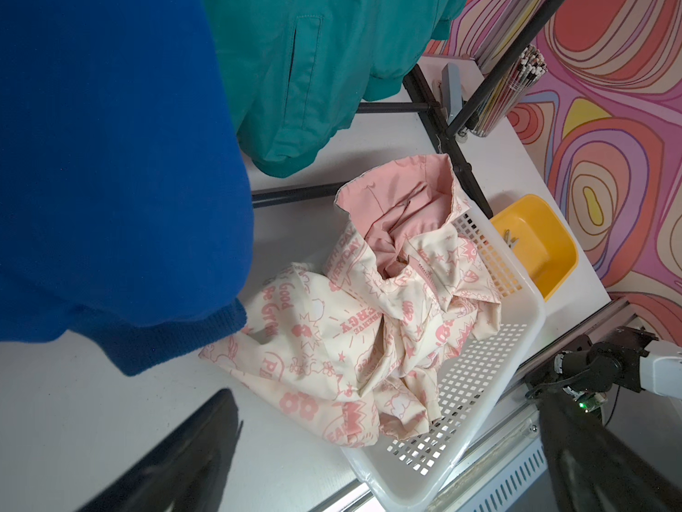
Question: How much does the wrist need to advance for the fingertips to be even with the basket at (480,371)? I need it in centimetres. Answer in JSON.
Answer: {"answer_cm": 24}

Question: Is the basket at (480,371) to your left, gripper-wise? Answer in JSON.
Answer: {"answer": false}

